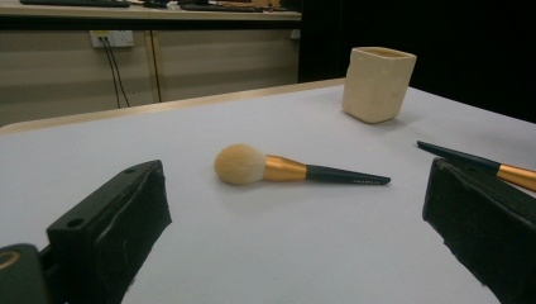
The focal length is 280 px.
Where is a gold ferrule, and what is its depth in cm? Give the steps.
Pixel: (283, 170)
Opposite edges: (266, 167), (304, 172)
Span in pixels = √((304 − 266)² + (172 − 167)²) = 38 px
Actual span ≈ 4.3 cm
Depth = focal length × actual span / span in pixels = 280 × 4.3 / 38 = 31.7 cm
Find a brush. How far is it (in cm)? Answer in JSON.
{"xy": [244, 167], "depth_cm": 28.1}
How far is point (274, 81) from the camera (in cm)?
189.9
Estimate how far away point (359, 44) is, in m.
1.189
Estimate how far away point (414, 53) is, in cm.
99.8
